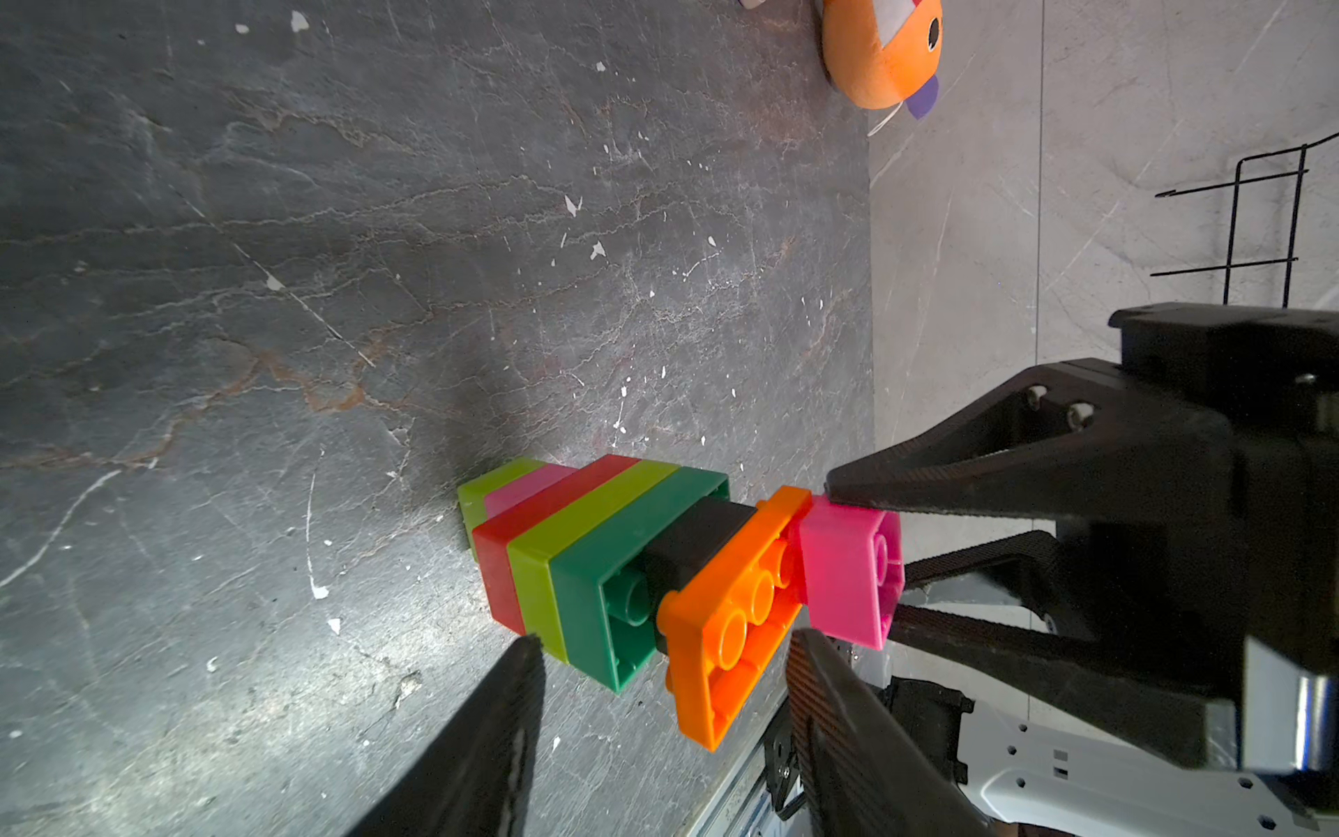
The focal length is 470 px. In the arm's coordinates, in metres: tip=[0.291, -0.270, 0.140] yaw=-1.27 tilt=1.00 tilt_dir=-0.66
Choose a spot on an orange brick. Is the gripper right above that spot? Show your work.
Orange brick: at (732, 631)
Where the gripper would land: (662, 662)
Error right in the image: about 0.011 m
Error up in the image: about 0.005 m
Image right, in the arm's axes = (cos(yaw), sin(yaw)) = (cos(-1.27), sin(-1.27)) = (0.296, -0.955)
Image up, in the arm's axes = (-sin(yaw), cos(yaw)) = (0.955, 0.296)
Move = error right * image right + error up * image up = 0.011 * (0.296, -0.955) + 0.005 * (0.955, 0.296) = (0.008, -0.009) m
New position = tip + move = (0.291, -0.270) + (0.008, -0.009) = (0.299, -0.279) m
Length of the move = sqrt(0.008^2 + (-0.009)^2) = 0.012 m
Lined up (within 0.02 m)? 0.012 < 0.02, so yes
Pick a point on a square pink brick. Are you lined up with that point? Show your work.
Square pink brick: at (851, 573)
Where the gripper would land: (662, 662)
Error right in the image: about 0.050 m
Error up in the image: about 0.009 m
Image right, in the arm's axes = (cos(yaw), sin(yaw)) = (cos(-1.27), sin(-1.27)) = (0.296, -0.955)
Image up, in the arm's axes = (-sin(yaw), cos(yaw)) = (0.955, 0.296)
Move = error right * image right + error up * image up = 0.050 * (0.296, -0.955) + 0.009 * (0.955, 0.296) = (0.023, -0.045) m
New position = tip + move = (0.291, -0.270) + (0.023, -0.045) = (0.314, -0.315) m
Length of the move = sqrt(0.023^2 + (-0.045)^2) = 0.051 m
Lined up (within 0.02 m)? 0.051 >= 0.02, so no
